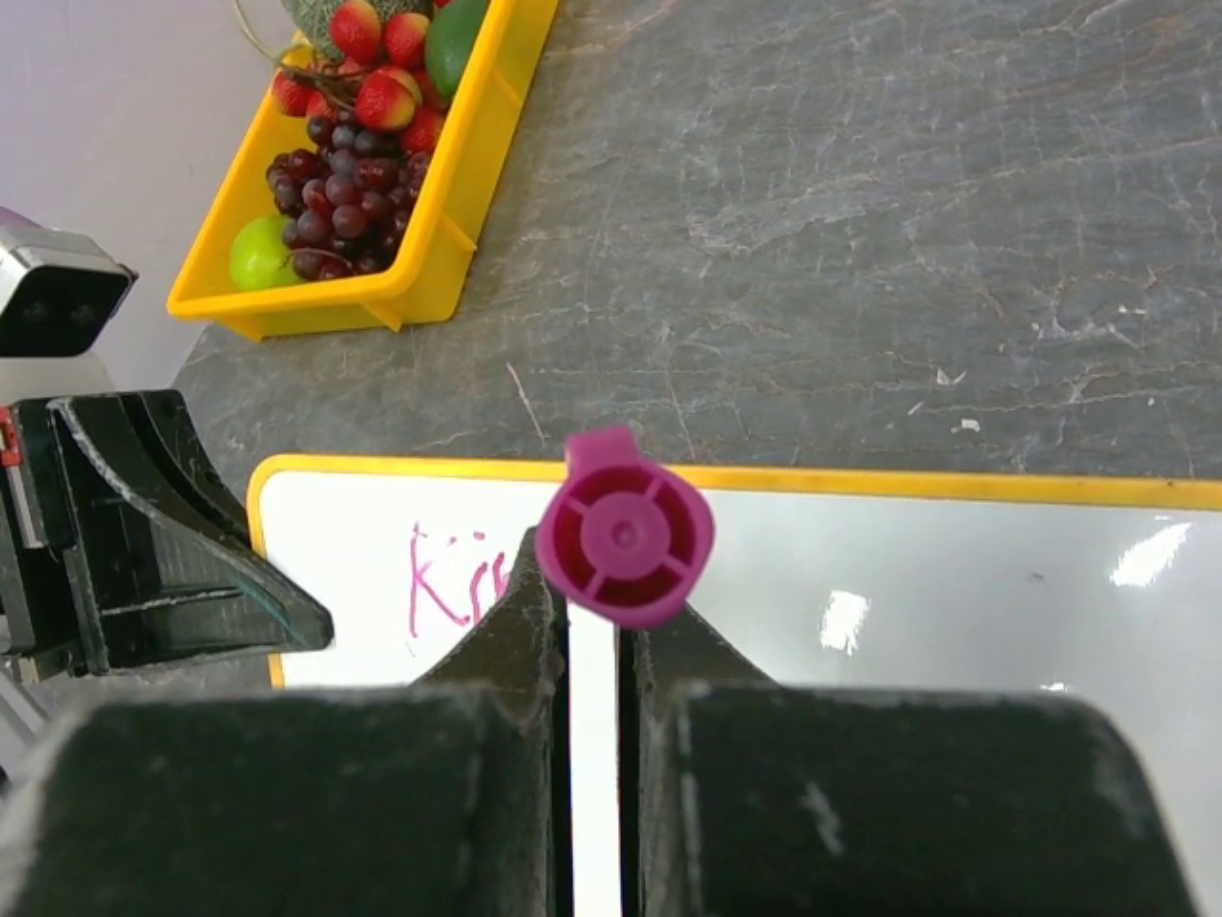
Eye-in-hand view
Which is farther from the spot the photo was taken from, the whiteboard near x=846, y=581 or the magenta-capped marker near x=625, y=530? In this photo, of the whiteboard near x=846, y=581 and the magenta-capped marker near x=625, y=530, the more distant one is the whiteboard.
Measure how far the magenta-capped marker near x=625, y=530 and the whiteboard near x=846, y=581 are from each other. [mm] The distance from the magenta-capped marker near x=625, y=530 to the whiteboard near x=846, y=581 is 117mm.
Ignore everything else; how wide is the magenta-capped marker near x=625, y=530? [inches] Measured across, the magenta-capped marker near x=625, y=530 comes to 0.7in.
